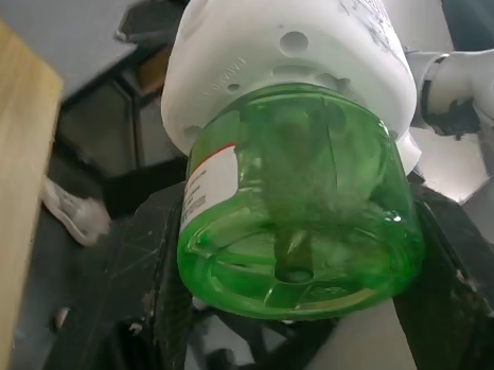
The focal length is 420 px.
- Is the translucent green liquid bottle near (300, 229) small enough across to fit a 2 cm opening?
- nope
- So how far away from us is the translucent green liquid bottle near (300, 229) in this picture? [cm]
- about 6.2 cm
